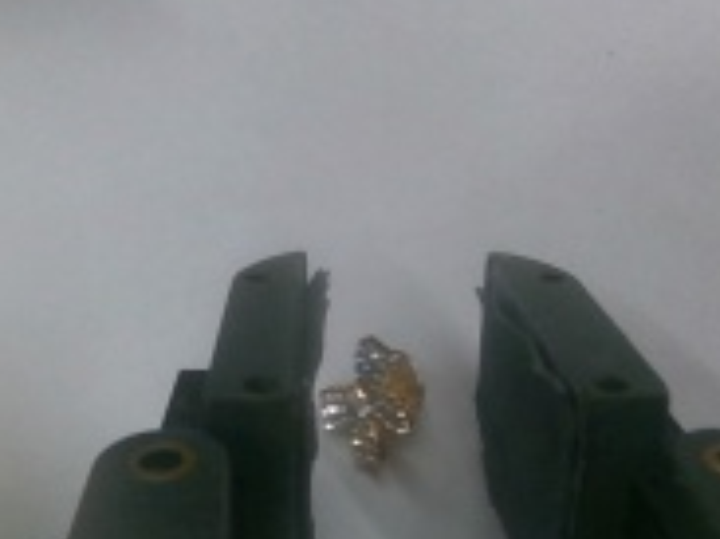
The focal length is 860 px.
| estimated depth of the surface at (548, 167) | 14.3 centimeters |
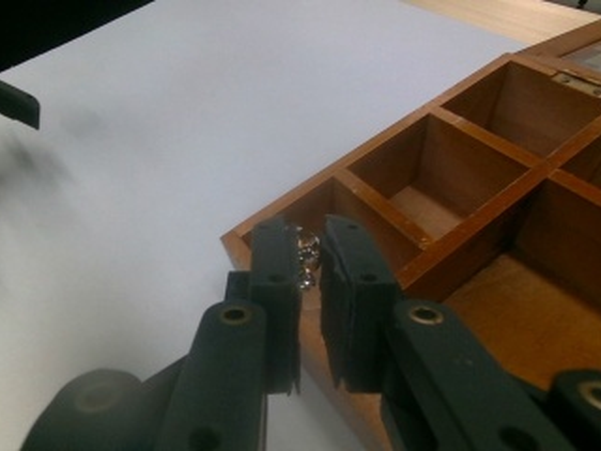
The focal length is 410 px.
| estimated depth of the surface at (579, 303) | 19.4 centimeters |
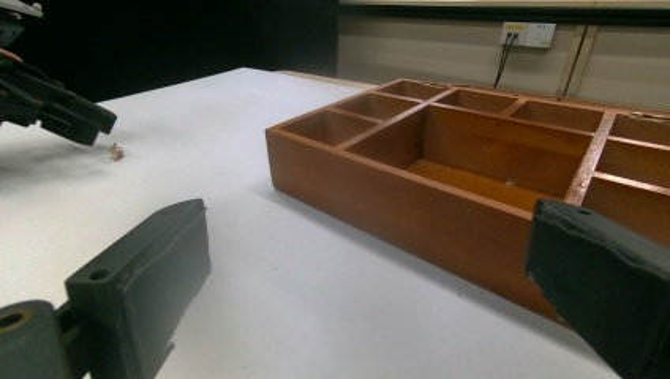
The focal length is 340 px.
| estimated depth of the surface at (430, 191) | 17.9 centimeters |
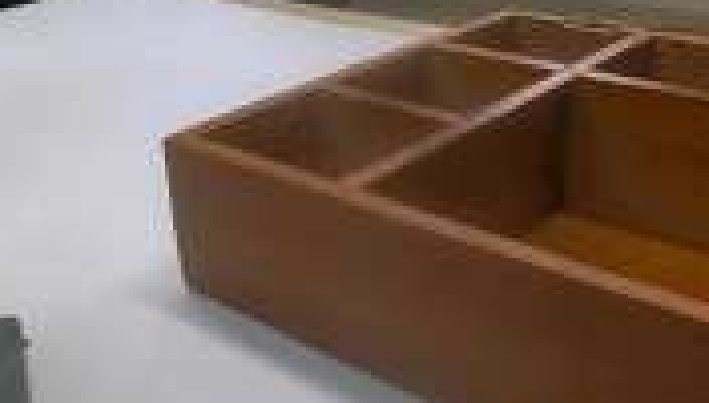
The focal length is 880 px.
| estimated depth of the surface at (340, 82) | 30.6 centimeters |
